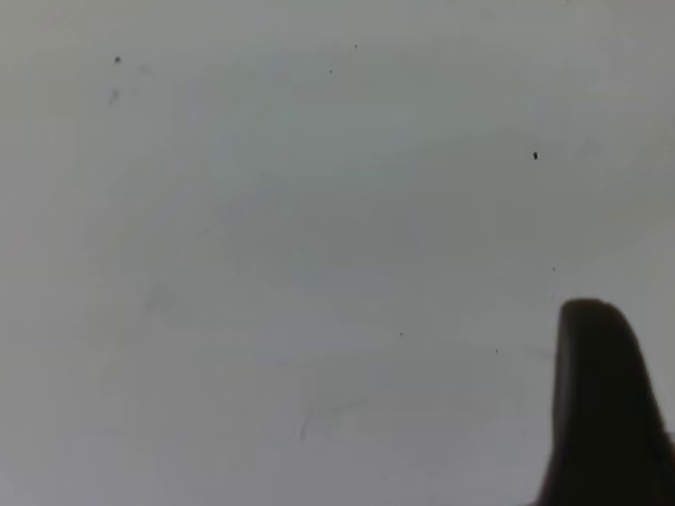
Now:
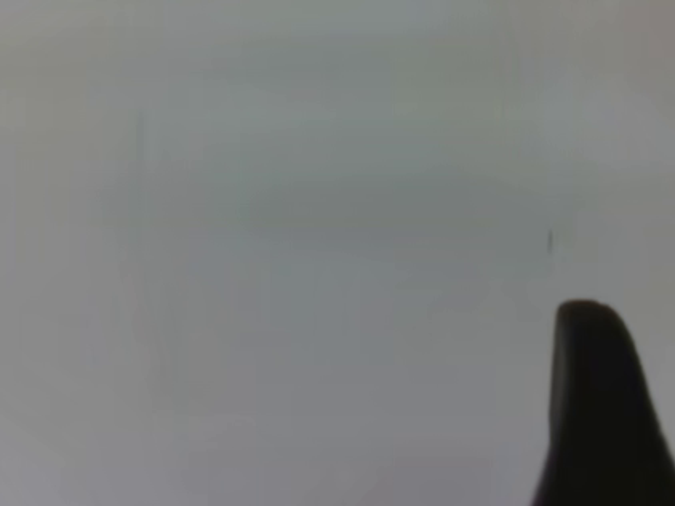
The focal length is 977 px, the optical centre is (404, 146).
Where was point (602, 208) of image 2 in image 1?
[587, 132]
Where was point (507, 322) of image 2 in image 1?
[497, 246]
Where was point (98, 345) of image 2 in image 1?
[86, 285]
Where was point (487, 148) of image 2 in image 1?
[470, 78]
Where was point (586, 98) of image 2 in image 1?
[567, 25]
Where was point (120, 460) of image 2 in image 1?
[113, 396]
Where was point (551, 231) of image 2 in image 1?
[537, 156]
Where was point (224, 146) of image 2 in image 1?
[206, 88]
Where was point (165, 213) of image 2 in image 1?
[149, 155]
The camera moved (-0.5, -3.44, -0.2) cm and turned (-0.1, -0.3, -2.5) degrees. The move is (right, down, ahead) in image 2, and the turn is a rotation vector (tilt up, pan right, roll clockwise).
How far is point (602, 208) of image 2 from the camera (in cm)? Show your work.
In image 1: (587, 132)
Lens distortion: small
With the camera's turn undone = (587, 132) rotated by (0.1, 0.3, 2.5) degrees = (593, 138)
Parallax in y = 138 - 208 = -70 px
Pixels from centre = 138 - 146 = -8 px
Depth = (focal length · move down - pixels from centre · move ahead) / parallax = (977 · (-3.44) - (-8) · (-0.2)) / (-70) = (-3360.88 - 1.6) / (-70) = -3362.48 / (-70) = 48.0 cm
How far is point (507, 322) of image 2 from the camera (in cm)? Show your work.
In image 1: (497, 246)
Lens distortion: small
With the camera's turn undone = (497, 246) rotated by (0.1, 0.3, 2.5) degrees = (498, 248)
Parallax in y = 248 - 322 = -74 px
Pixels from centre = 248 - 146 = 102 px
Depth = (focal length · move down - pixels from centre · move ahead) / parallax = (977 · (-3.44) - 102 · (-0.2)) / (-74) = (-3360.88 - (-20.4)) / (-74) = -3340.48 / (-74) = 45.1 cm
